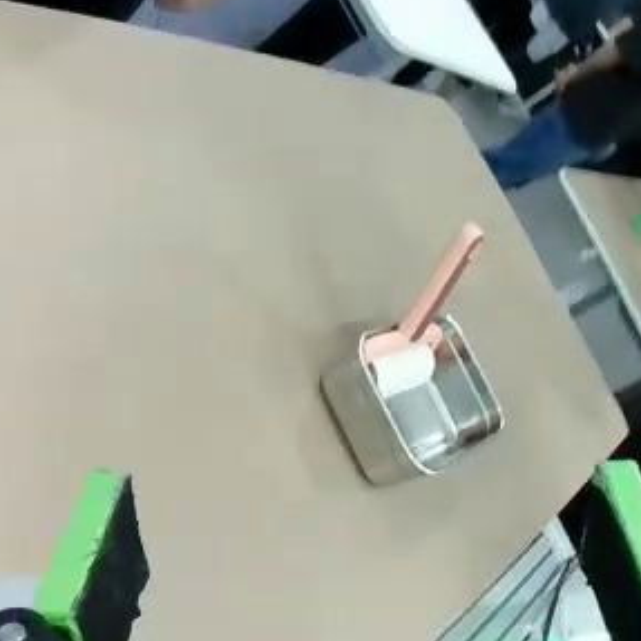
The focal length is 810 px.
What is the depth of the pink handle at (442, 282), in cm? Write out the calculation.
True span ≈ 10.8 cm
Edge pixels: (407, 337), (477, 228)
Span in pixels = √((477 − 407)² + (337 − 228)²) = 130 px
Depth = focal length × true span ÷ span in pixels = 810 × 10.8 ÷ 130 = 67.3 cm
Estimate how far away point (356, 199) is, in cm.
85.6
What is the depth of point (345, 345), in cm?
70.6
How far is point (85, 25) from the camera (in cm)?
64.9
